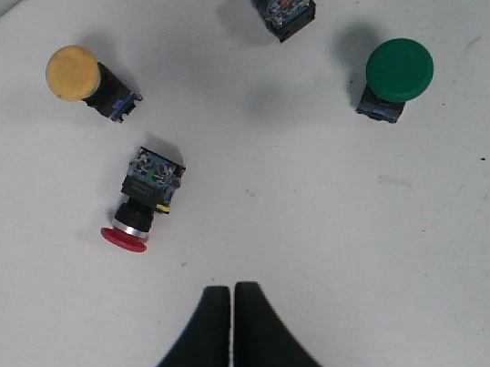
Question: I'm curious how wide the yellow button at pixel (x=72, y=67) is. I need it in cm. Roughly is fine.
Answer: Something like 4 cm.

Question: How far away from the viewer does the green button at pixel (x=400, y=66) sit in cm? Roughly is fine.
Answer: Its depth is about 27 cm.

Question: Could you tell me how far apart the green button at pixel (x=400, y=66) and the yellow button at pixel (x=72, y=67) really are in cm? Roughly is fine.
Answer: About 21 cm, straight-line.

